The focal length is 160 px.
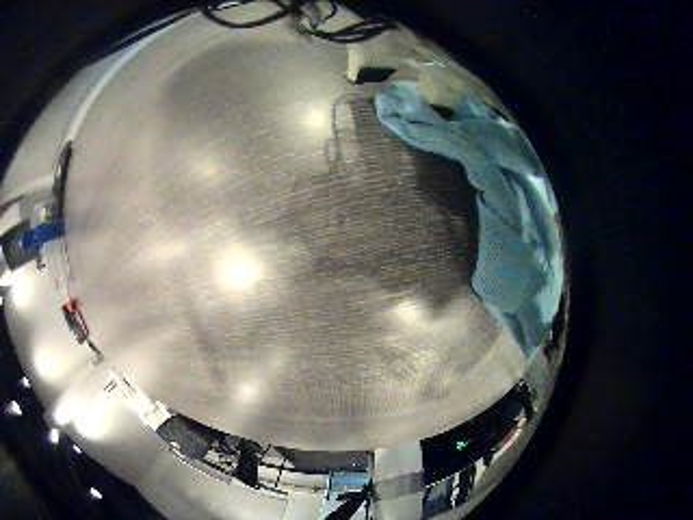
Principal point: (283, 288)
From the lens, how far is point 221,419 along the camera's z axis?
0.182 m

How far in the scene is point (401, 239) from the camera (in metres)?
0.061

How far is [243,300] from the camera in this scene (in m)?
0.095

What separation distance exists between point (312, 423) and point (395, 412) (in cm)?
7.7

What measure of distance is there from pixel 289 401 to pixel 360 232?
0.136m

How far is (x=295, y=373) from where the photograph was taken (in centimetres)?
10.5

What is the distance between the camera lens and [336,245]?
0.230ft

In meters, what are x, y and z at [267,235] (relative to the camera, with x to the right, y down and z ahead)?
(-0.007, -0.026, 0.077)

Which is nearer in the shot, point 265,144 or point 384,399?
point 265,144

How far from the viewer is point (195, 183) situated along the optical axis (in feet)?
0.251

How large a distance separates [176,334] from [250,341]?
0.081 metres

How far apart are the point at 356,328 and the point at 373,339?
0.042 feet

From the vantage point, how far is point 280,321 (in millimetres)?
93

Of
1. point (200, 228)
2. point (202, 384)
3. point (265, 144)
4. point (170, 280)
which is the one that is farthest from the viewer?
point (202, 384)

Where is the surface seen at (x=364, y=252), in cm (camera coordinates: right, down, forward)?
(3.7, -1.6, 6.8)

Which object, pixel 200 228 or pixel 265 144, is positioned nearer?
pixel 265 144

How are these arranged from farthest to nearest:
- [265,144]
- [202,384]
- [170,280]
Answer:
[202,384]
[170,280]
[265,144]

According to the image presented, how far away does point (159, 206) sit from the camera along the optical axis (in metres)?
0.089

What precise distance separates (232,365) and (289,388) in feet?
0.159

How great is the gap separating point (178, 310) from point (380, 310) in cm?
14.0

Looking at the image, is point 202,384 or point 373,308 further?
point 202,384

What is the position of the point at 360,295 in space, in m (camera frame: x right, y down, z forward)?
(0.039, 0.004, 0.075)

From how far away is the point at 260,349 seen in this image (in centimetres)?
10.5
